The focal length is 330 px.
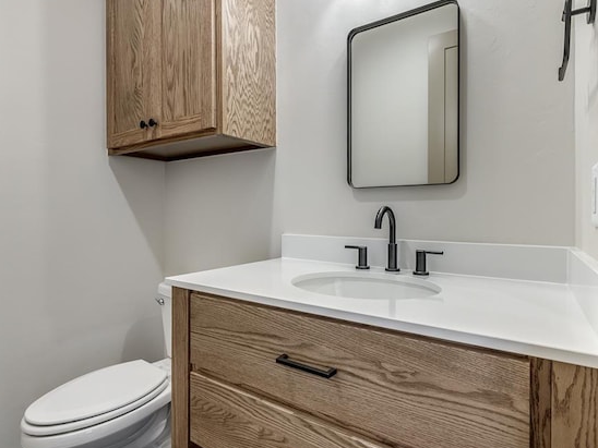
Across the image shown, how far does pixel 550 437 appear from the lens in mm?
463

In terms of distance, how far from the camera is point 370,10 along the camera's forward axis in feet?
3.79

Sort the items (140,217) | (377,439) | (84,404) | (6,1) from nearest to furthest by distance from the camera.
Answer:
(377,439)
(84,404)
(6,1)
(140,217)

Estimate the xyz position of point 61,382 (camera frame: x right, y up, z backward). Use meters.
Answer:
(-1.03, -0.69, -1.53)

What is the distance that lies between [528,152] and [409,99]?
395 mm

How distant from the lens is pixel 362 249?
1113mm

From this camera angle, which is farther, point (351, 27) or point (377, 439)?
point (351, 27)

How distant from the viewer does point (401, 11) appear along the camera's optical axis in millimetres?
1092

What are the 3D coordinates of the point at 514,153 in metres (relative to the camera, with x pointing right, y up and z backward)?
(0.61, 0.20, -0.91)

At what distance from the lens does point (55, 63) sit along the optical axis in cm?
148

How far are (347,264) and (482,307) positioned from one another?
58cm

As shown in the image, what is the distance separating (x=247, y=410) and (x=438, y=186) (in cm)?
83

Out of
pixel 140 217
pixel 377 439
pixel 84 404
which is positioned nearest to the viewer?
pixel 377 439

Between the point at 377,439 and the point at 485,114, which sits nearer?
the point at 377,439

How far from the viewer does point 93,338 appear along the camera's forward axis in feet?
5.37

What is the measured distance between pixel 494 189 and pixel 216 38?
105 cm

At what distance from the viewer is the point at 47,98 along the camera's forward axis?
1.47 meters

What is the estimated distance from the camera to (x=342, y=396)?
2.17ft

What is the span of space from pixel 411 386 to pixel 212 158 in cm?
138

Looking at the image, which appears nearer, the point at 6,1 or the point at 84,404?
the point at 84,404

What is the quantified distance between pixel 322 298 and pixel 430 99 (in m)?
0.73

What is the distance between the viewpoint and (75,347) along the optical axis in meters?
1.58

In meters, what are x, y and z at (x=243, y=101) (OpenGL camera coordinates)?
(-0.21, 0.47, -1.28)
